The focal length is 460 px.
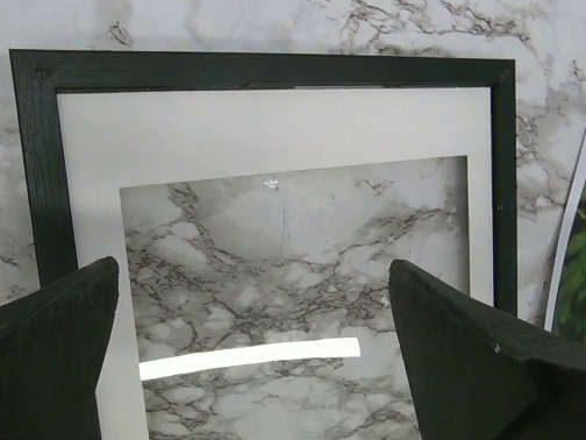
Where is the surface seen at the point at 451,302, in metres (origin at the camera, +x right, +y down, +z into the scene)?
(0.036, 0.019, 0.106)

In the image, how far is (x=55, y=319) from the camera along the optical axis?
4.06 inches

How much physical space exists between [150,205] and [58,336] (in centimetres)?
16.8

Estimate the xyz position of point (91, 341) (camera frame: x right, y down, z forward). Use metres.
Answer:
(-0.056, 0.034, 0.124)

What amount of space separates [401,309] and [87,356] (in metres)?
0.090

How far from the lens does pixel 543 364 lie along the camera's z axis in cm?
6.7

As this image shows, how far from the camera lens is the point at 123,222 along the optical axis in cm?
26.1

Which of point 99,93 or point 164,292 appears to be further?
point 164,292

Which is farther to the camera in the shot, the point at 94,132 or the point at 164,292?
the point at 164,292

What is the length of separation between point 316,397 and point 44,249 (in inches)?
8.35

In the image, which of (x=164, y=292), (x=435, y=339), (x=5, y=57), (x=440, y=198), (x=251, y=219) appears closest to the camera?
(x=435, y=339)

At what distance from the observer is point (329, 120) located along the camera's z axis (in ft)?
0.973

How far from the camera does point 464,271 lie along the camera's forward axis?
1.250ft

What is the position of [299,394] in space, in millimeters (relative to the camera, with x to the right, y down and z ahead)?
(4, 124, 326)

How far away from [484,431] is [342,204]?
0.809 feet

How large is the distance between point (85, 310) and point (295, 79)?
19.9cm

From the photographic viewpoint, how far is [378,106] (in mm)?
311

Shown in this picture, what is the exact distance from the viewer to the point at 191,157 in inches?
10.21

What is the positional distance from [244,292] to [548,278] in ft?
1.000

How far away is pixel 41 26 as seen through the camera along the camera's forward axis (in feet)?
0.762

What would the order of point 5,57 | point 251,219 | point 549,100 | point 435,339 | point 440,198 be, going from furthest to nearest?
point 549,100, point 440,198, point 251,219, point 5,57, point 435,339

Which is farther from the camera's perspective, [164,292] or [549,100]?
[549,100]

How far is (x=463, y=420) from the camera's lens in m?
0.094
